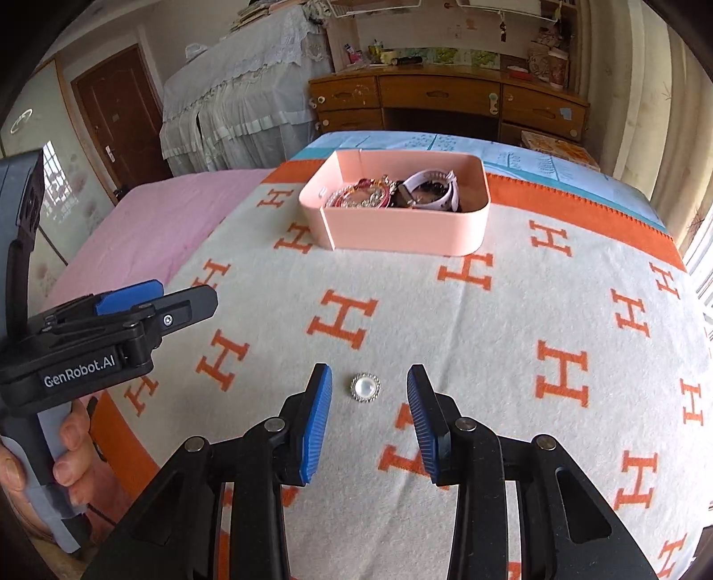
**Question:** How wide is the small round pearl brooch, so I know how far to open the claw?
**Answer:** Roughly 19 mm.

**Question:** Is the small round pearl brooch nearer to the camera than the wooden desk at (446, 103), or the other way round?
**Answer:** The small round pearl brooch.

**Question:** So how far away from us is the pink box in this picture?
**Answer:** Roughly 227 mm.

